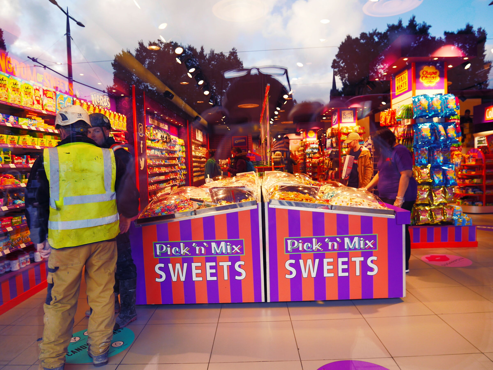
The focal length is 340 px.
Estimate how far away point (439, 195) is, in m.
4.901
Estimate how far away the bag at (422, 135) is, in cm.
476.3
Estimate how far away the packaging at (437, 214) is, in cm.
494.6
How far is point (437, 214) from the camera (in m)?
4.901
